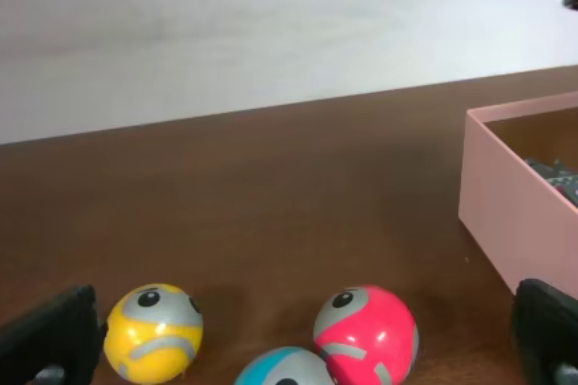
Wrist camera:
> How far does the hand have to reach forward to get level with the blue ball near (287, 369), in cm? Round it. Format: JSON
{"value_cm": 7}
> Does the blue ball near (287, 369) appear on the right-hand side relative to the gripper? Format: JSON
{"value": false}
